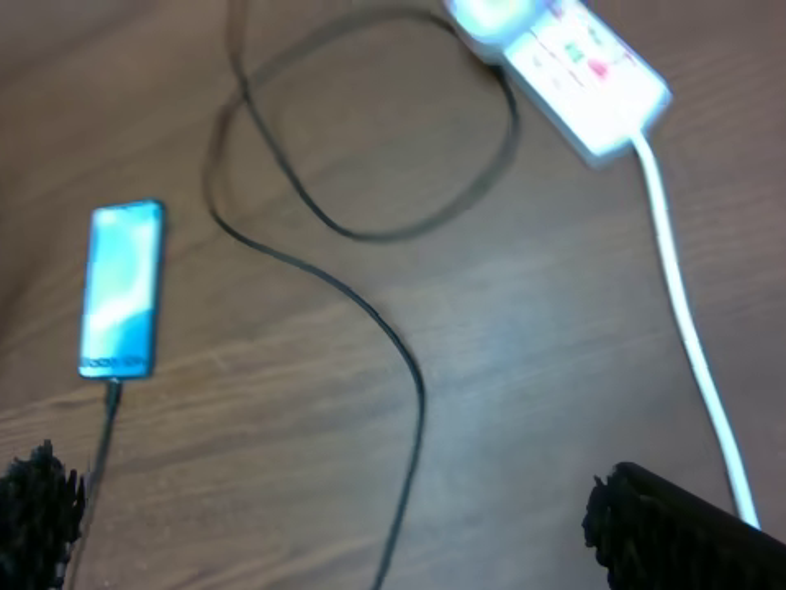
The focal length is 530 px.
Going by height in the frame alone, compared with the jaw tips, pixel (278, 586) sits lower.
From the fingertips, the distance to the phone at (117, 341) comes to 42 centimetres.
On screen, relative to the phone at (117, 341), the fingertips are lower.
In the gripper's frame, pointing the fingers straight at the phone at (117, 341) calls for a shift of 20 centimetres to the left and 16 centimetres down.
